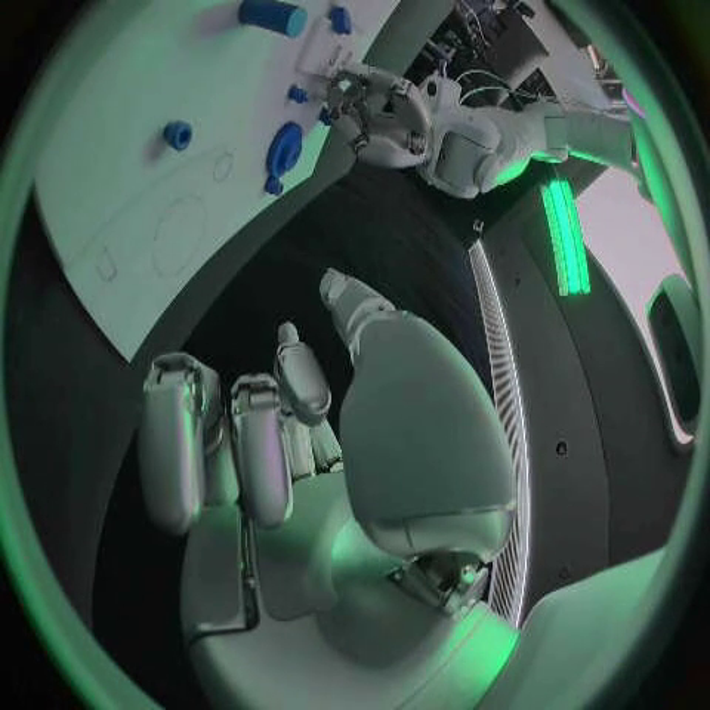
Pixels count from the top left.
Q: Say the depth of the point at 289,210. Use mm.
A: 376
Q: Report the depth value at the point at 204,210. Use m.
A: 0.141
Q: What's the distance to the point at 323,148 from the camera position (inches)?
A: 12.6
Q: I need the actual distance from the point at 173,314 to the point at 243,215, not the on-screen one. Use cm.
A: 13.0
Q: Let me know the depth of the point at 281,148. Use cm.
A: 17.8
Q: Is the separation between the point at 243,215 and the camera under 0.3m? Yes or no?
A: Yes.
